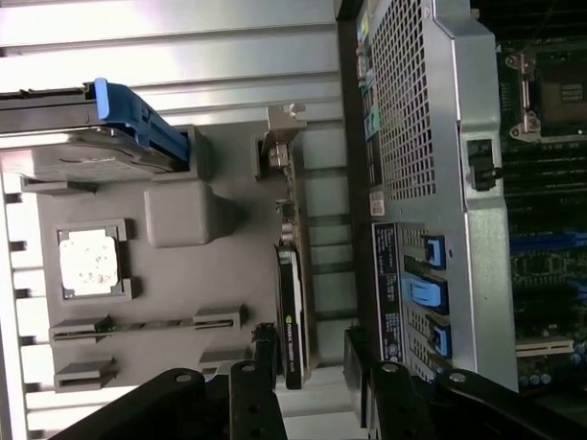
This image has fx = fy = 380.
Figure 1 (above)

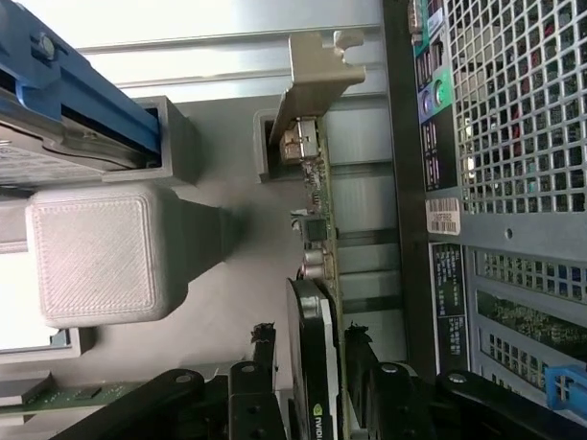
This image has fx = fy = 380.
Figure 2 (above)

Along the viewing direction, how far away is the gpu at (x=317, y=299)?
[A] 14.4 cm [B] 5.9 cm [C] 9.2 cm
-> A
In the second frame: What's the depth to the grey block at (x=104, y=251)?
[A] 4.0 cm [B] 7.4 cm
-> B
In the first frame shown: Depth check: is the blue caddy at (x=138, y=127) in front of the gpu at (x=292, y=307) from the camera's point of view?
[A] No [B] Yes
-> B
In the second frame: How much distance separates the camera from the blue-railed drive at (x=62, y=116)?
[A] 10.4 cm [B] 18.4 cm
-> A
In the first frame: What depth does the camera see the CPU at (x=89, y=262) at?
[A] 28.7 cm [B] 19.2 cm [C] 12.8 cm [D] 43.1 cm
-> A
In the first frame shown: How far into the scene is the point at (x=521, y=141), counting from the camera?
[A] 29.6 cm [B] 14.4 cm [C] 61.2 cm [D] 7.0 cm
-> A
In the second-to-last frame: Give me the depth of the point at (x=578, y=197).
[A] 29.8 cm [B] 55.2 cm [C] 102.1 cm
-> A
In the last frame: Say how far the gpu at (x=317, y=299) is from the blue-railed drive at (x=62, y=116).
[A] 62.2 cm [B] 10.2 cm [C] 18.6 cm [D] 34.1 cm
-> B
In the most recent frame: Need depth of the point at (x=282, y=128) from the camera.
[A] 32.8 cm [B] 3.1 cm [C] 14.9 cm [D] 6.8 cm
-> C
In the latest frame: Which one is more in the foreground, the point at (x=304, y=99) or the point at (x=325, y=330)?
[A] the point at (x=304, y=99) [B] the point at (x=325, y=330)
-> A
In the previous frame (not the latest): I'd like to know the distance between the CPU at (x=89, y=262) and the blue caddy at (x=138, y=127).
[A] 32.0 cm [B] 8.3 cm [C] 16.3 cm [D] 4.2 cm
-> C
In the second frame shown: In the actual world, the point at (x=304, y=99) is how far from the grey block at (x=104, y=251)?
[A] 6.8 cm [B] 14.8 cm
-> A
